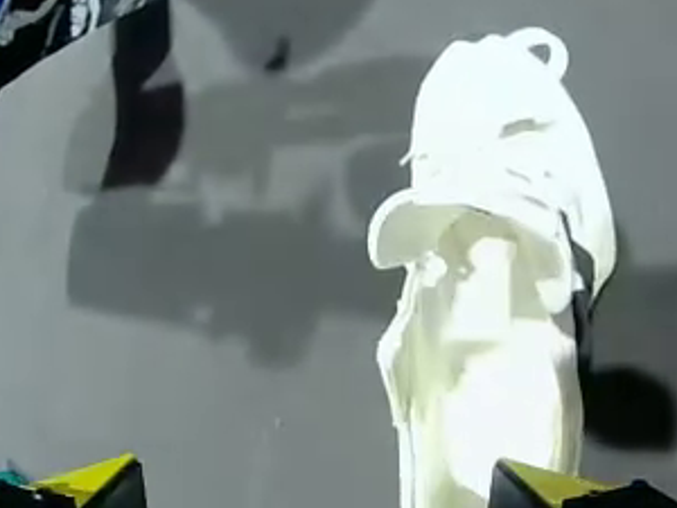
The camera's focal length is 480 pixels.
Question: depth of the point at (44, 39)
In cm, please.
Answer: 224.2 cm, roughly.

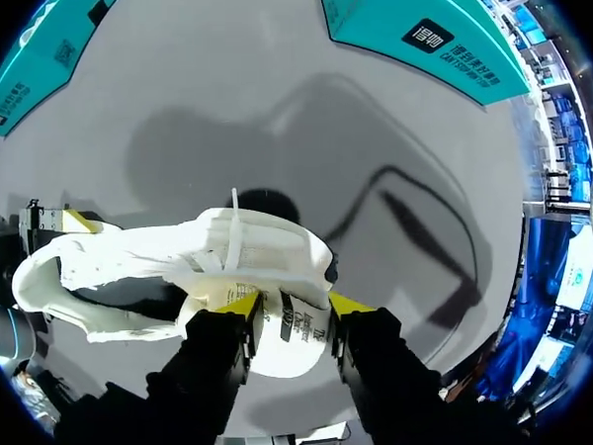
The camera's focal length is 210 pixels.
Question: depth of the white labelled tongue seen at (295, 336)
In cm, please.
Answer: 10.5 cm, roughly.

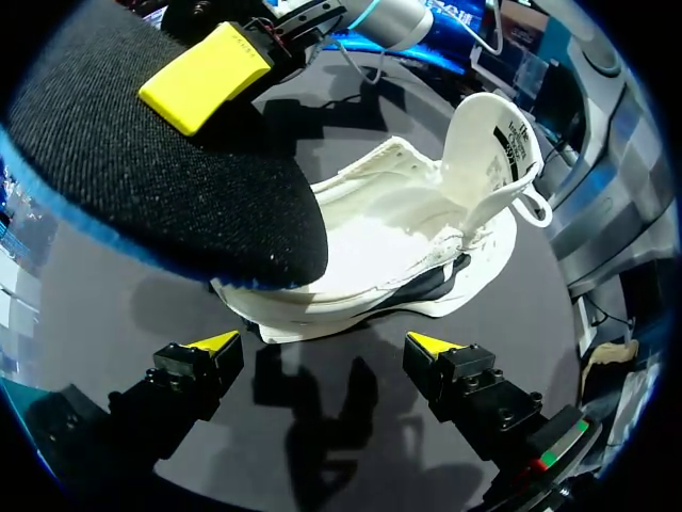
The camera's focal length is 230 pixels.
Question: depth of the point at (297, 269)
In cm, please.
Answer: 6.6 cm, roughly.

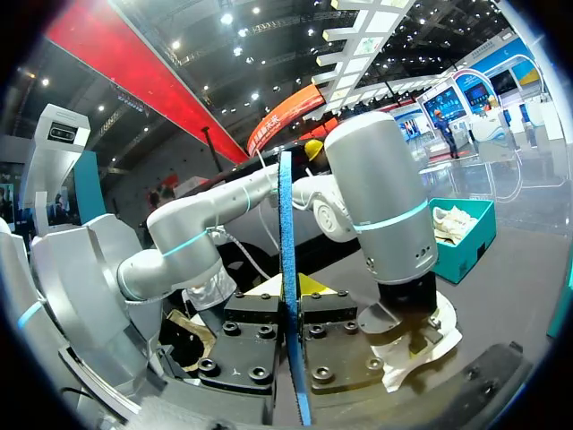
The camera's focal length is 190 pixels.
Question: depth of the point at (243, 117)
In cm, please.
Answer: 645.9 cm, roughly.

